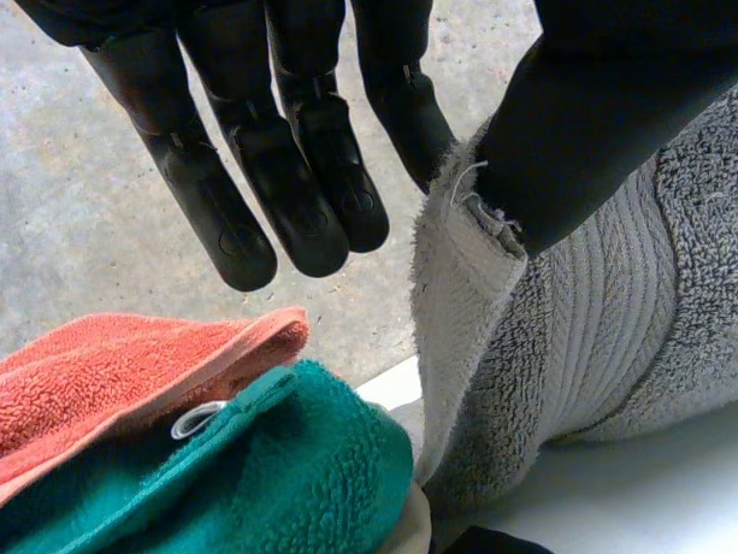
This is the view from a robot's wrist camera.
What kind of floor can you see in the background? A grey concrete floor
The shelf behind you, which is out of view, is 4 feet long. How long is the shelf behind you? The shelf behind me is 4 feet long.
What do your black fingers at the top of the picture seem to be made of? Black plastic or rubber
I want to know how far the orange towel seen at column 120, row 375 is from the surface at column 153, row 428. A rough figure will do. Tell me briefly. I'd say 3 centimetres.
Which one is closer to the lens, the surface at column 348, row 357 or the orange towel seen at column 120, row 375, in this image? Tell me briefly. The orange towel seen at column 120, row 375 is closer to the camera.
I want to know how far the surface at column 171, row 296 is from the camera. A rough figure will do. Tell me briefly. I'd estimate 55 centimetres.
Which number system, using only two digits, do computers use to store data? Binary
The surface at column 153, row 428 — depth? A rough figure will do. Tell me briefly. 17 centimetres, roughly.
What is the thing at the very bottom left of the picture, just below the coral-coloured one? It is a teal green towel.
